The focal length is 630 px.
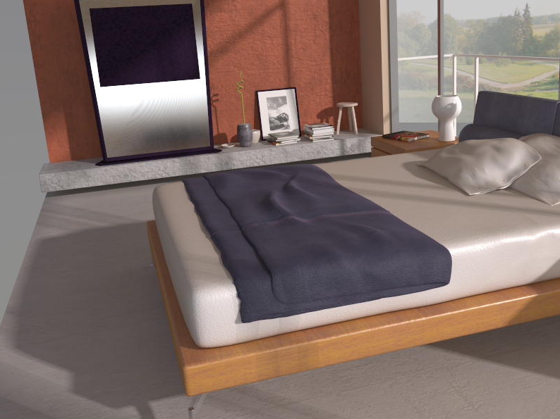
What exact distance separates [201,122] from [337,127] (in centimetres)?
159

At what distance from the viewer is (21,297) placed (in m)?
3.84

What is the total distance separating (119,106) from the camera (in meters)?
6.13

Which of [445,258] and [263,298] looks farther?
[445,258]

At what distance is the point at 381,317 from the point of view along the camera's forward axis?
256cm

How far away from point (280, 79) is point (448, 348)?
4.64 meters

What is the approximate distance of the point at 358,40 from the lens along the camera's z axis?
706 cm

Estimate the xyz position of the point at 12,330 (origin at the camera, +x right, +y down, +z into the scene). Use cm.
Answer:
(-143, 65, 341)

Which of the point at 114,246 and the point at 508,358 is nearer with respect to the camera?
the point at 508,358

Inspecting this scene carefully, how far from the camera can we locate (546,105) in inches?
145

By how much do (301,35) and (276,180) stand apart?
3.65 metres

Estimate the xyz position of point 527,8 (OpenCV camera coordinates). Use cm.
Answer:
(848, -687, 2090)

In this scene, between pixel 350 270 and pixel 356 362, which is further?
pixel 356 362

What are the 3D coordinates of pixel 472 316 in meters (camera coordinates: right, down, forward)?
(0.80, 0.45, 2.60)

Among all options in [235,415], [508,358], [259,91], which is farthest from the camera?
[259,91]

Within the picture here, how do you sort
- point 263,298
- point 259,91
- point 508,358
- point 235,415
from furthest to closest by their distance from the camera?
point 259,91 → point 508,358 → point 235,415 → point 263,298

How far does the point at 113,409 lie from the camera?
263cm

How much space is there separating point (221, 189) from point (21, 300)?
1379mm

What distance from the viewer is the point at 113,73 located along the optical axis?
6.05 meters

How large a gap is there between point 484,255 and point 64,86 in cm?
505

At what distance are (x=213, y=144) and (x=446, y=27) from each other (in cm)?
1806

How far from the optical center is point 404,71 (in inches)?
915

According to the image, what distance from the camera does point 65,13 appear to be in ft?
20.3
